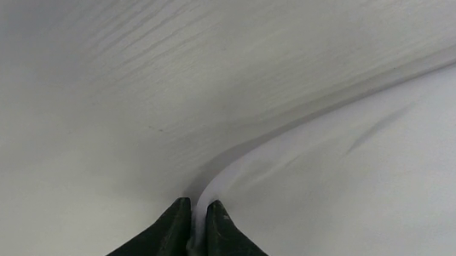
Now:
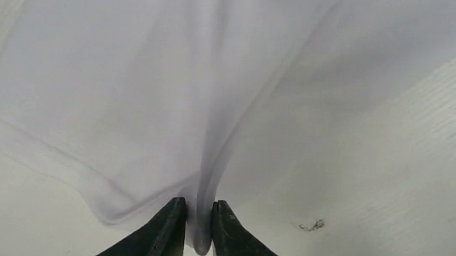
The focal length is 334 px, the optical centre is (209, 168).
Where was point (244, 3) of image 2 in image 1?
out of view
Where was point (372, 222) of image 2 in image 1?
out of view
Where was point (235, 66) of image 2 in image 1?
out of view
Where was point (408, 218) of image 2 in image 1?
out of view
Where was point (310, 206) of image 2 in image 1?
out of view
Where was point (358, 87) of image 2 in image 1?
out of view
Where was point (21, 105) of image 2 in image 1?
out of view
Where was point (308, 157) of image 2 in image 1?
out of view
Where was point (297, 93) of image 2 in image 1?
out of view
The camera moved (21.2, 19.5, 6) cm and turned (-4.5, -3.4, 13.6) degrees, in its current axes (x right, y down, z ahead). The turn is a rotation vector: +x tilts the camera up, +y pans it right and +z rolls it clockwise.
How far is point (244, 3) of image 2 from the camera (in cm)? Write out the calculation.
In image 1: out of view, so can't triangulate
Estimated depth ≈ 15.2 cm
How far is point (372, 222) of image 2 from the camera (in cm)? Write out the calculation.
In image 1: out of view, so can't triangulate
Estimated depth ≈ 21.7 cm
